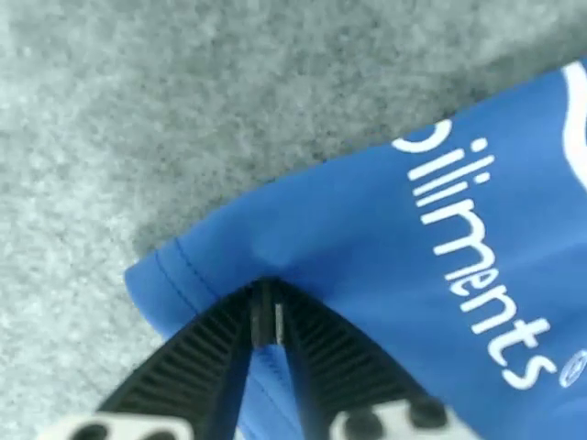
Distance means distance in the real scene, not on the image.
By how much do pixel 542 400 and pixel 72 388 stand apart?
5.77 inches

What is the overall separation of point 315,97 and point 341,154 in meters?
0.015

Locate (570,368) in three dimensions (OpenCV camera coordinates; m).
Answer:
(0.081, 0.043, 0.120)

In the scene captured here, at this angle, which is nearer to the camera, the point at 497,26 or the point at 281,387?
the point at 497,26

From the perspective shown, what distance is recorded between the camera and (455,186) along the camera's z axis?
0.341 ft

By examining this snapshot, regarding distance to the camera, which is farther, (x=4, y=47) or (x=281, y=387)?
(x=281, y=387)

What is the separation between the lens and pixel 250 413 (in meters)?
0.132

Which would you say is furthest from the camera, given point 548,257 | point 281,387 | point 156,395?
point 281,387

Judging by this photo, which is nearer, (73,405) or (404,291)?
(404,291)

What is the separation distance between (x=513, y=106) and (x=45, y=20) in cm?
10.6

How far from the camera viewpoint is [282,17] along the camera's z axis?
0.292 feet

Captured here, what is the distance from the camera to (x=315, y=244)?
0.358 ft

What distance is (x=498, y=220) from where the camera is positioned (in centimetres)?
10.4

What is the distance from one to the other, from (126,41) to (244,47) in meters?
0.026

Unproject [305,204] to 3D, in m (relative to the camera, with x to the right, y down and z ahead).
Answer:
(0.004, -0.004, 0.104)

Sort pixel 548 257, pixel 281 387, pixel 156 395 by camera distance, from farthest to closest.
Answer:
pixel 281 387 → pixel 548 257 → pixel 156 395

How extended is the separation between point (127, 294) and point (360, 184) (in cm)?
7.3

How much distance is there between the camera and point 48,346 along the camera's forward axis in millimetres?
126

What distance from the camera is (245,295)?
0.115 m

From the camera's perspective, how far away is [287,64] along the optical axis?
9.3 cm

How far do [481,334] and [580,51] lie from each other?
0.076 m

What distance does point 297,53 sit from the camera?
0.092 meters

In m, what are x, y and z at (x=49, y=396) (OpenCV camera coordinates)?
(-0.079, 0.057, 0.135)
